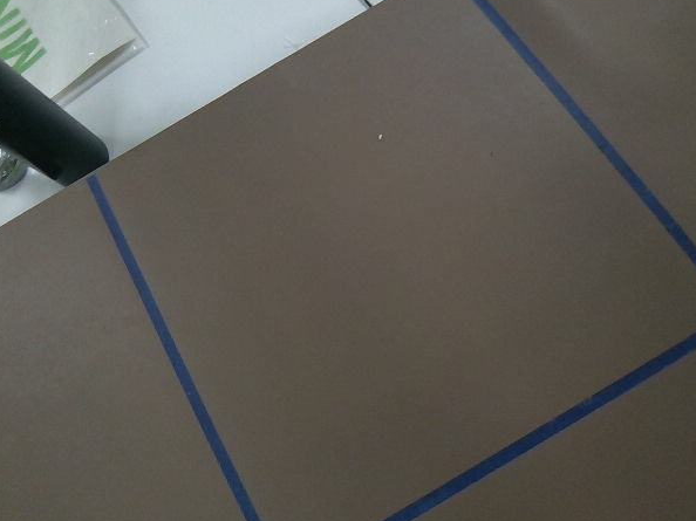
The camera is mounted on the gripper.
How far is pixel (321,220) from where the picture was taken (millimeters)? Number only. 474
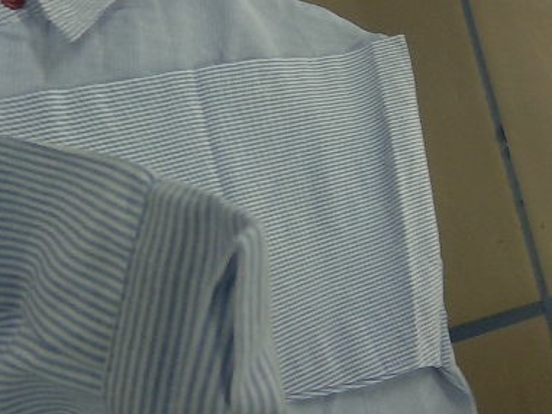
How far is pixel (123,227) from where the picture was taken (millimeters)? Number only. 196
